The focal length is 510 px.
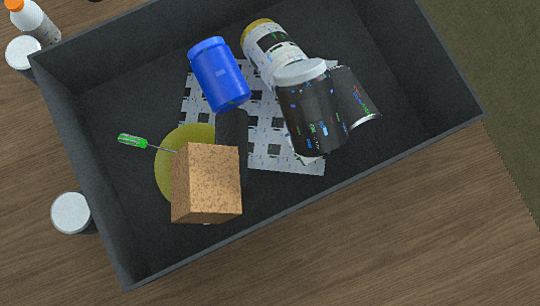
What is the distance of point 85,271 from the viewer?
93.4 cm

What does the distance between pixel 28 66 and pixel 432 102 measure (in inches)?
28.50

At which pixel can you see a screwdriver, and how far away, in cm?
(139, 142), 93.0 cm

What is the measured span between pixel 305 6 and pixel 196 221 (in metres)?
0.510

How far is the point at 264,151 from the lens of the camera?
0.920 m

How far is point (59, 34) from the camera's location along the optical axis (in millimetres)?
1000

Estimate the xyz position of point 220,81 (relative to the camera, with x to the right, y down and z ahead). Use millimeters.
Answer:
(-82, -119, 833)

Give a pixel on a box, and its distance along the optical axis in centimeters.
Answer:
(205, 183), 75.2 centimeters

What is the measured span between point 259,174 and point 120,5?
457 mm

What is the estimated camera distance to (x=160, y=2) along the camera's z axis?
0.809 metres

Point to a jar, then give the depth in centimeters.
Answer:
(218, 74), 83.3 centimeters

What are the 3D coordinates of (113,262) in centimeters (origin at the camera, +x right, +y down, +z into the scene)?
(-22.7, 15.8, 72.7)

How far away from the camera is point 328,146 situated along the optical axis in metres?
0.758

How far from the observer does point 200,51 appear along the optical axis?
0.841 meters

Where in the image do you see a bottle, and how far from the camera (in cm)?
(32, 20), 88.8 cm

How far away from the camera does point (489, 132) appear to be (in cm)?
144.4

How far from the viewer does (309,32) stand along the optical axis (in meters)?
1.032
